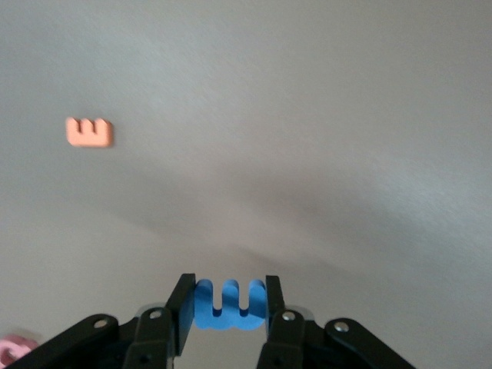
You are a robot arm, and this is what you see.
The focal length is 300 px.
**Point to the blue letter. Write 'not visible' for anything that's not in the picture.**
(x=229, y=305)

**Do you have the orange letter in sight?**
yep

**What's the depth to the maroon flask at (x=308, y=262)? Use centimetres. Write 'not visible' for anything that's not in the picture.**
not visible

